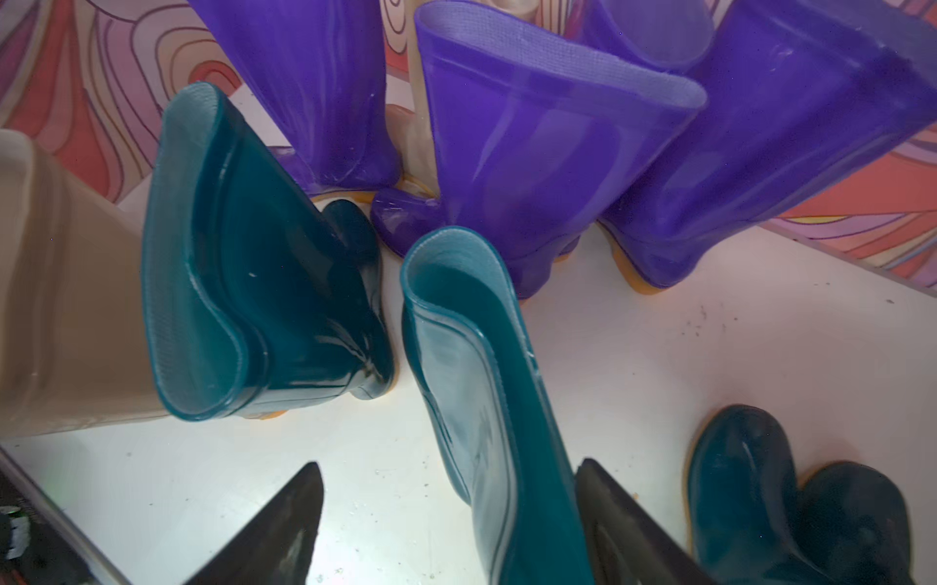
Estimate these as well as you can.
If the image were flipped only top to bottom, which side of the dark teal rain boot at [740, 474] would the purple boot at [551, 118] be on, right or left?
left
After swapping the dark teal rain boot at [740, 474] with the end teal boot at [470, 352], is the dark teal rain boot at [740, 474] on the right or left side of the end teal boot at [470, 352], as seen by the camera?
left
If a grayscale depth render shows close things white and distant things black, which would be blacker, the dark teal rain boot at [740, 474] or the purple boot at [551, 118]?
the dark teal rain boot
